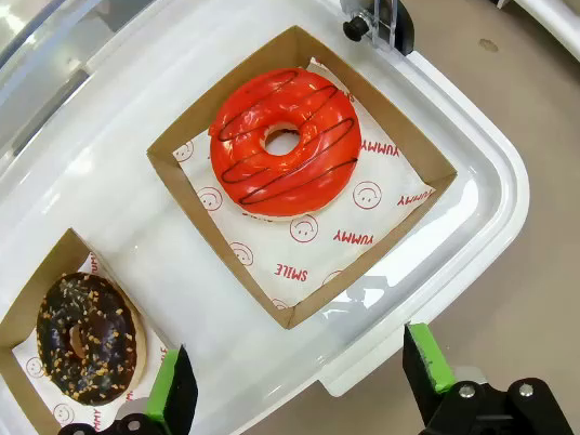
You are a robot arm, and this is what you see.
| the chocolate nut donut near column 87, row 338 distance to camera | 0.216 m |
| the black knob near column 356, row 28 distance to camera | 0.210 m |
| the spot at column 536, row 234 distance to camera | 0.227 m |
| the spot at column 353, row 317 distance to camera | 0.231 m |
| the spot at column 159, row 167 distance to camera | 0.234 m |
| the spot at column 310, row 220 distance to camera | 0.245 m |
